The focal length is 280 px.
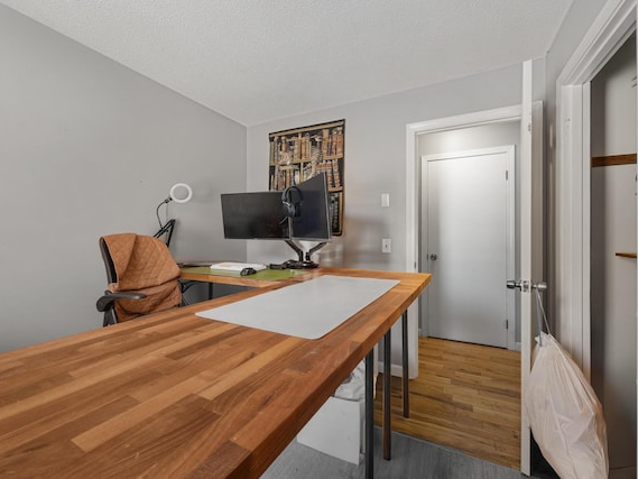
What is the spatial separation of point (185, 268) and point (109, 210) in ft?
2.02

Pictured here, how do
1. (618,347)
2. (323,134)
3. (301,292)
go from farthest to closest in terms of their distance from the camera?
(323,134) > (618,347) > (301,292)

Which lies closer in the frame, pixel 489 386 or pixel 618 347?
pixel 618 347

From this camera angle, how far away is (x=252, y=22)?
5.01 feet

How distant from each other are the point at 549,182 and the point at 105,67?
290cm

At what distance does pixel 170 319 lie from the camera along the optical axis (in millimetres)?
721

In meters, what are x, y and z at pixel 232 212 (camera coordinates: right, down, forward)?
(-0.68, -0.21, 2.19)

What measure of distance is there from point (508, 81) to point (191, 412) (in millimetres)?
2531

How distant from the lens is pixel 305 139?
2.66 meters

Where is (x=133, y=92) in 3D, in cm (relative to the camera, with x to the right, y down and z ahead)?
(-132, -104, 196)

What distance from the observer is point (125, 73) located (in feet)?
6.27

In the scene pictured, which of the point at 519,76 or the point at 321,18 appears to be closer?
the point at 321,18

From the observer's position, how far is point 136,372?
17.3 inches

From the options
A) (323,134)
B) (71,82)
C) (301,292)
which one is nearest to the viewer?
(301,292)

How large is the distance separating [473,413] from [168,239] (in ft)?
8.00

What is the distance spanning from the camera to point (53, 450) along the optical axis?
28 centimetres

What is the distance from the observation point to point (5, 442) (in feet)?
0.93

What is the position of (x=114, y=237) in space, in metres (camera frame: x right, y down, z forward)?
(-1.13, -0.01, 1.52)

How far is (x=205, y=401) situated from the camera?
0.37 meters

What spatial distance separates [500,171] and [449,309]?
4.74ft

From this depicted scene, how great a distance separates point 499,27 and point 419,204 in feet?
5.53

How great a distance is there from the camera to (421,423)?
1.71 m

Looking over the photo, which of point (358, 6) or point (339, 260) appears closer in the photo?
point (358, 6)
